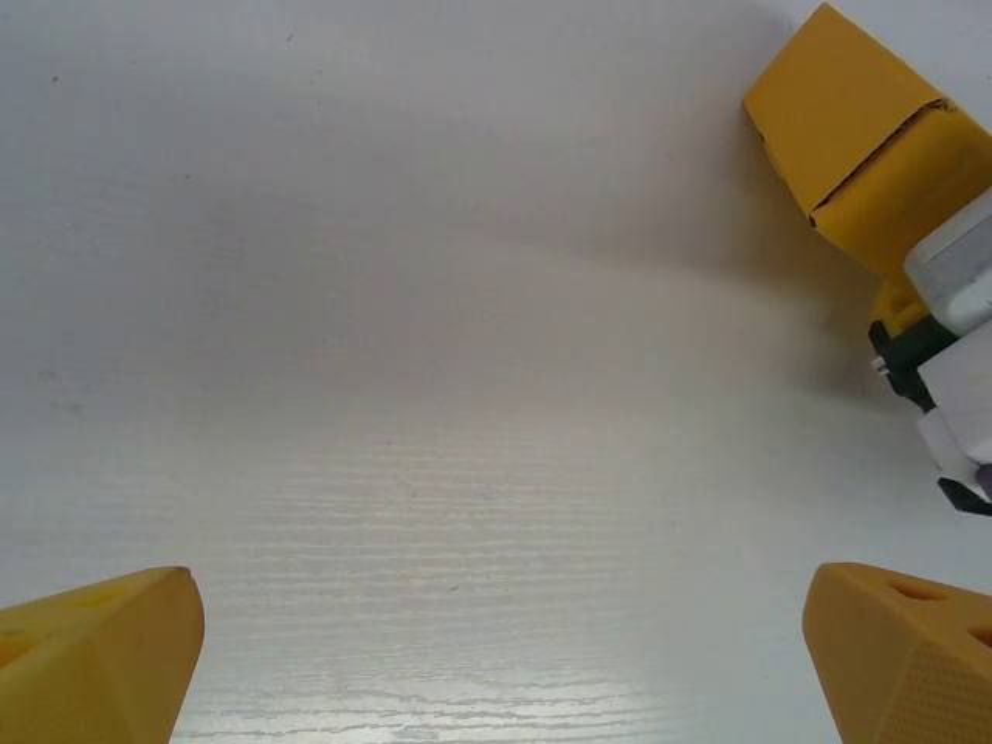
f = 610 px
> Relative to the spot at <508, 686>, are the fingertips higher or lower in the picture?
In the picture, the fingertips appear higher than the spot at <508, 686>.
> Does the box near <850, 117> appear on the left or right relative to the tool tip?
From what I can see, right.
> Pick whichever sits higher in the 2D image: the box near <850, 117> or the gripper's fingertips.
The box near <850, 117> is higher in the 2D image.
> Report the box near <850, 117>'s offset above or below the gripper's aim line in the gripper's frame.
Move 2.4 in up.
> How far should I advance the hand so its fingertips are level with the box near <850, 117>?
Around 5.1 in forward.
